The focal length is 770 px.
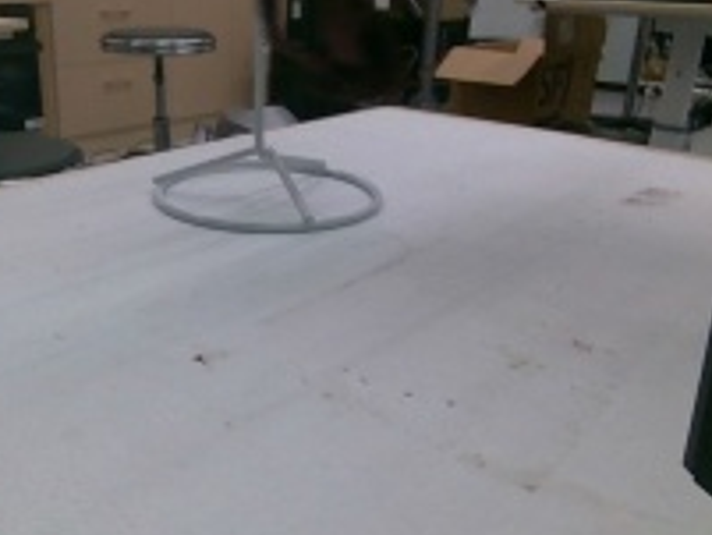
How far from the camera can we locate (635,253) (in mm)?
418

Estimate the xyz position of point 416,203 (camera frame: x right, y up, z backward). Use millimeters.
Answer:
(35, 39, -479)

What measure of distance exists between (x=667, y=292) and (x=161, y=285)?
23.0 cm

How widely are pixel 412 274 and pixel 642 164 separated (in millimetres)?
309

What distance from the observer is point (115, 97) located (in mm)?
2956

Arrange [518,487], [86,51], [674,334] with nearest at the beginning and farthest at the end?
[518,487] < [674,334] < [86,51]

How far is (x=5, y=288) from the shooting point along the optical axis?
0.32 metres

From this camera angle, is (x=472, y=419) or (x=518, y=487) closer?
(x=518, y=487)

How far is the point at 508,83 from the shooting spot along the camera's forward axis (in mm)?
2371

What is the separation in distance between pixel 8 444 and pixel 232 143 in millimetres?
429

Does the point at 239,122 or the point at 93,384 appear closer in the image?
the point at 93,384

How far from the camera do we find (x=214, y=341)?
291mm

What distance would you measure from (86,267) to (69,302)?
1.57 inches

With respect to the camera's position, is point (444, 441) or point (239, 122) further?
point (239, 122)

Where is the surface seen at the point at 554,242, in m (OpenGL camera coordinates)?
(0.102, 0.013, -0.425)

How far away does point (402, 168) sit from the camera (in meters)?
0.56

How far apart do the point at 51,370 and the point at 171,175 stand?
0.771ft

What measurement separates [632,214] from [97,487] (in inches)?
14.84

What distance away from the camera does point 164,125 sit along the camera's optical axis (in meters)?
2.33

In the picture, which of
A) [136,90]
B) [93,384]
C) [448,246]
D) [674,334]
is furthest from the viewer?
[136,90]

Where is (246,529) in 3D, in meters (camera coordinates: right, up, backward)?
(-0.029, -0.068, -0.196)

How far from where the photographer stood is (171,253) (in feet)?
1.22

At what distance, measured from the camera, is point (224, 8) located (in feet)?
10.68
